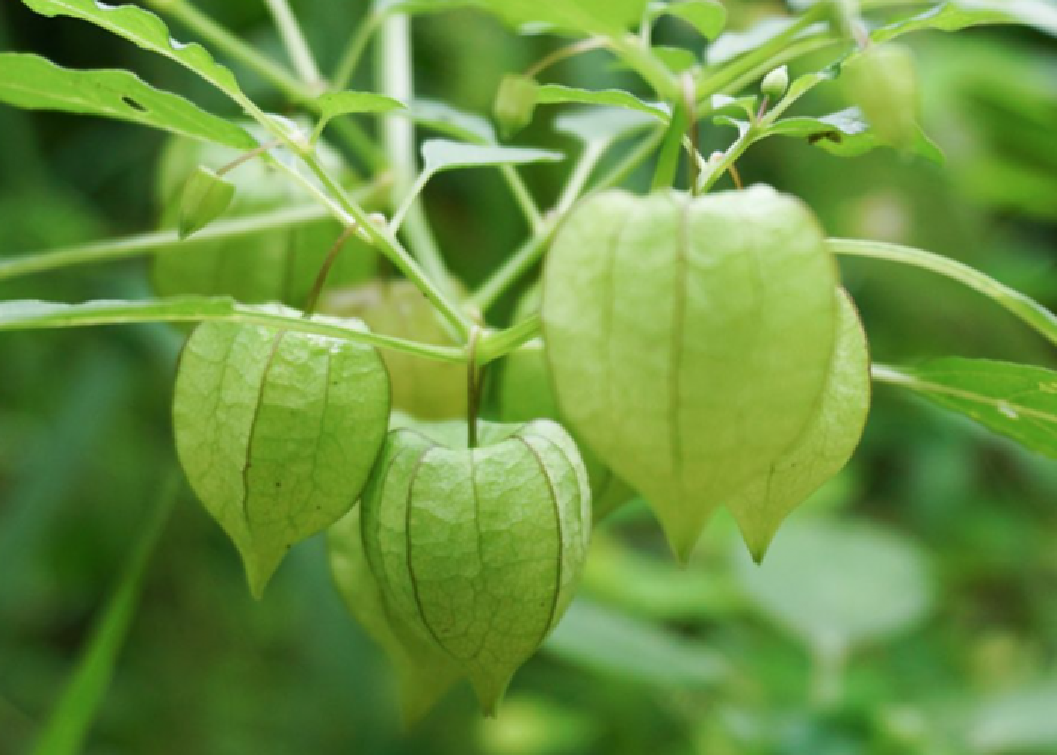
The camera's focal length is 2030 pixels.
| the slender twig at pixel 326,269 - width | 0.1 cm |
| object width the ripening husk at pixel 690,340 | 2.5 cm |
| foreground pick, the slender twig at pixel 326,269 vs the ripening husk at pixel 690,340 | the ripening husk |
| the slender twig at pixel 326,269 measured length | 1.1 cm |
